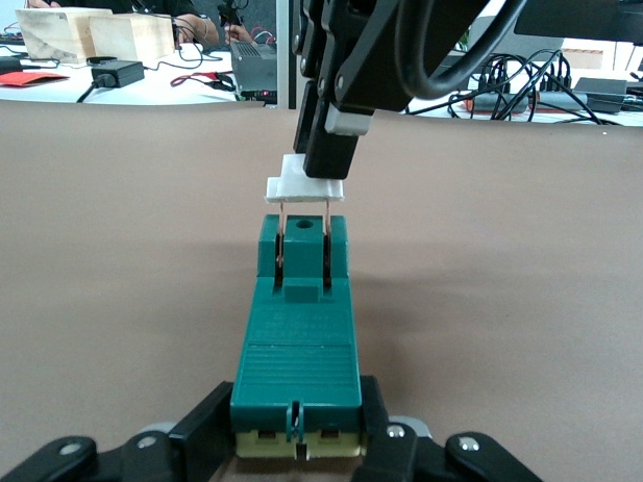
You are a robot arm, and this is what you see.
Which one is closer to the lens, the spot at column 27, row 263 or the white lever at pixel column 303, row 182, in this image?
white lever at pixel column 303, row 182
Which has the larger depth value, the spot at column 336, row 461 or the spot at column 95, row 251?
spot at column 95, row 251
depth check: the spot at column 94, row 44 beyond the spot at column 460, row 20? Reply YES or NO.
YES
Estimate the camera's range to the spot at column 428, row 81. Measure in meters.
0.118
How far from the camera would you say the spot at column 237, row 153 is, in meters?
0.407
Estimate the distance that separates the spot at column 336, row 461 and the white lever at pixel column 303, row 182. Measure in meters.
0.111
